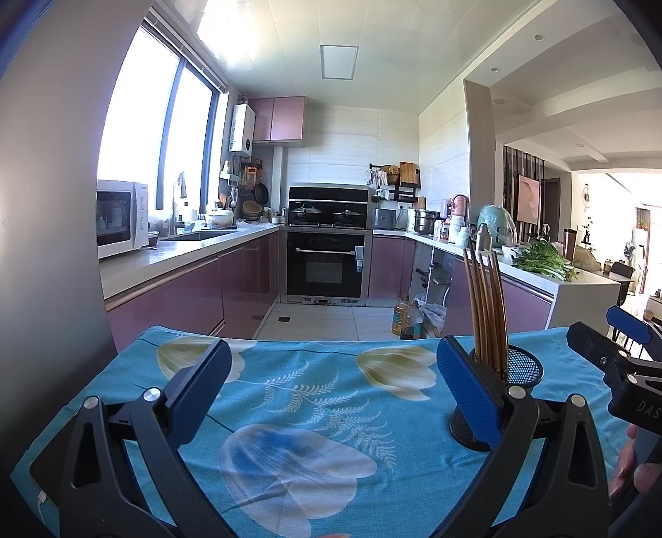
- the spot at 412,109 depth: 2524 millimeters
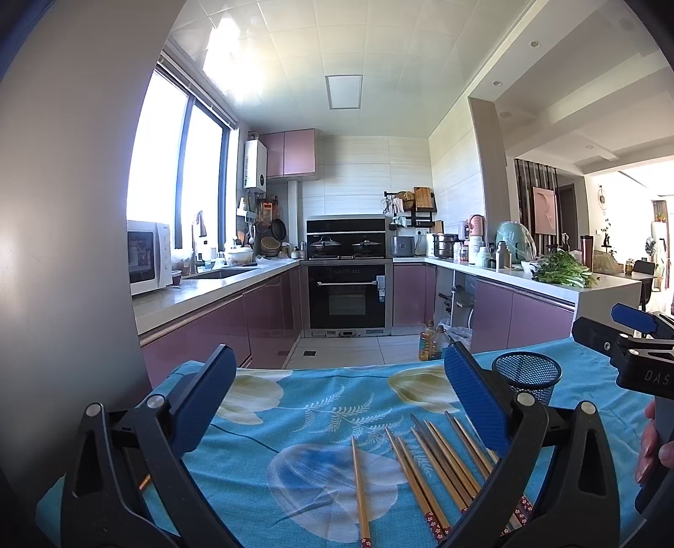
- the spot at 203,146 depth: 1826 millimeters
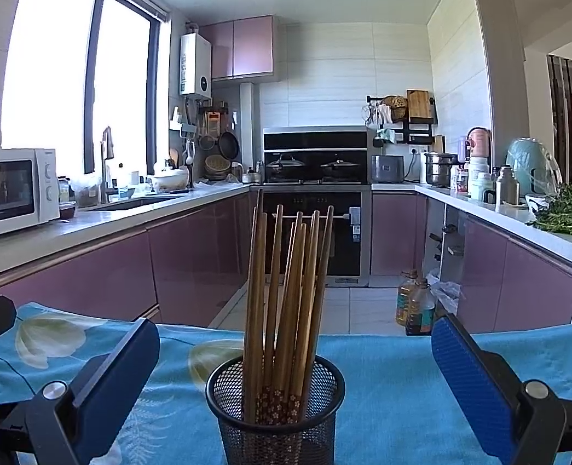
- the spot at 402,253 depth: 2410 millimeters
